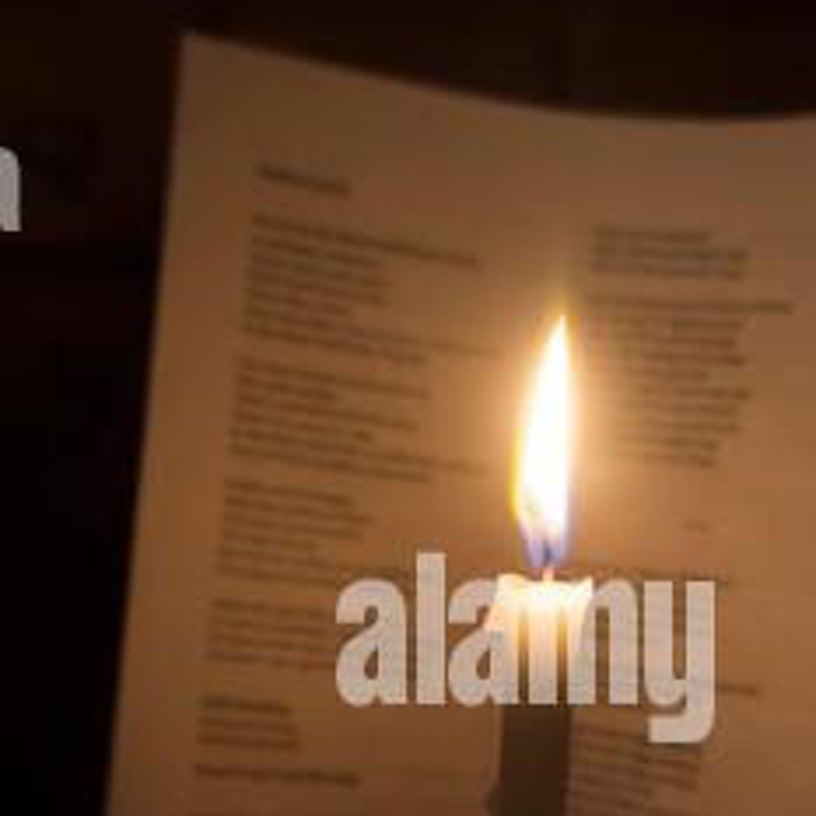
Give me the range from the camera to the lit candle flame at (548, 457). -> 26.9 cm
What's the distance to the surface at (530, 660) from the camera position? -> 24.0 cm
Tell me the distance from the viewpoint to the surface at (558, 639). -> 23.9 cm
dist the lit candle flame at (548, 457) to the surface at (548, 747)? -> 4.6 cm
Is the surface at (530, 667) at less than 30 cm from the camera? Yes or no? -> yes
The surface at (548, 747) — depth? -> 24.5 cm
